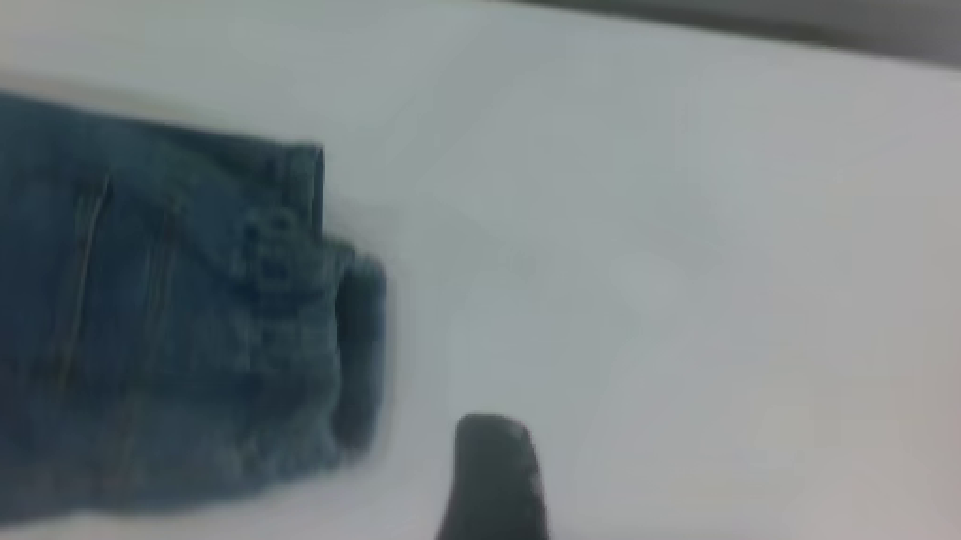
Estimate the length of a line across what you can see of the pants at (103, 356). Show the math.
True span: about 20.6 cm
Endpoints: (77, 508), (145, 121)
Span in pixels = sqrt((145 - 77)^2 + (508 - 121)^2) = 393 px
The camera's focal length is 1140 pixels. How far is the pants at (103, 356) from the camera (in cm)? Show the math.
Distance from the camera = focal length * true span / span in pixels = 1140 * 20.6 / 393 = 59.8 cm
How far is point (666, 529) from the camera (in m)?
0.563
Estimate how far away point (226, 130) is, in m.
0.649
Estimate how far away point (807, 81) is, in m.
0.643
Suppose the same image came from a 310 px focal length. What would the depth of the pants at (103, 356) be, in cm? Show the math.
Distance from the camera = focal length * true span / span in pixels = 310 * 20.6 / 393 = 16.2 cm
